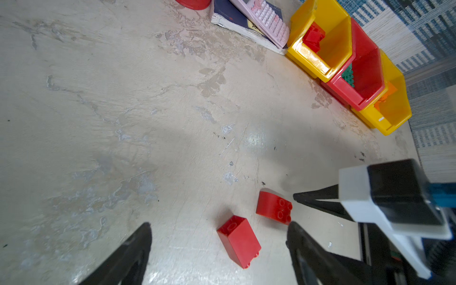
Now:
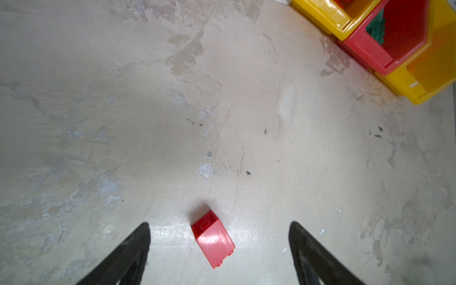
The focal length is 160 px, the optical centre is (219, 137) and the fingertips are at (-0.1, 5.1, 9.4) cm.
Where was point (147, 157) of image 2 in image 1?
[181, 162]
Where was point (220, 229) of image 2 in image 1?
[247, 230]
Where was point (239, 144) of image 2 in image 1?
[254, 157]
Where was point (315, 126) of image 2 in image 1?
[313, 147]
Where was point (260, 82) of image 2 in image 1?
[268, 108]
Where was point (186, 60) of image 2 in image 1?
[212, 86]
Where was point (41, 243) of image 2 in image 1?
[81, 238]
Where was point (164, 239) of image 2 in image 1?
[193, 242]
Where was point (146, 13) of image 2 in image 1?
[184, 50]
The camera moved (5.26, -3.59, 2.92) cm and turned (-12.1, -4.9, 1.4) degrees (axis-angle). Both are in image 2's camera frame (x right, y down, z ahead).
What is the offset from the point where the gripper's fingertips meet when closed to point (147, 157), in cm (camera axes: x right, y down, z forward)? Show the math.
Match in image 1: (181, 162)
Lens distortion: small
Without the rotation = (181, 162) rotated by (12.1, 4.9, -1.4) degrees = (196, 129)
Parallax in x = 196 - 147 = 49 px
Pixels from centre = 196 - 219 = -23 px
Depth = (focal length × move right - pixels from centre × move ahead) / parallax = (160 × 5.26 - (-23) × 2.92) / 49 = (841.6 - (-67.16)) / 49 = 908.76 / 49 = 18.5 cm
Right of the camera = (x - centre x) × depth / focal length = (147 - 219) × 18.5 / 160 = -8.3 cm
Down from the camera = (y - centre y) × depth / focal length = (157 - 137) × 18.5 / 160 = 2.3 cm
From the fingertips = (right, down, depth) - fingertips = (-8.3, 2.3, 18.5) - (-0.1, 5.1, 9.4) = (-8.2, -2.8, 9.1) cm
Between the fingers? no
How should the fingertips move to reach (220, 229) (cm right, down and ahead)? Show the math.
Match in image 1: (247, 230)
Lens distortion: small
Without the rotation = (247, 230) rotated by (12.1, 4.9, -1.4) degrees = (260, 190)
Parallax in x = 260 - 220 = 40 px
Pixels from centre = 260 - 219 = 41 px
Depth = (focal length × move right - pixels from centre × move ahead) / parallax = (160 × 5.26 - 41 × 2.92) / 40 = (841.6 - 119.72) / 40 = 721.88 / 40 = 18.0 cm
Right of the camera ≈ 0.2 cm
Down from the camera ≈ 9.7 cm
From the fingertips = (right, down, depth) - fingertips = (0.2, 9.7, 18.0) - (-0.1, 5.1, 9.4) = (0.3, 4.6, 8.6) cm
Between the fingers? no
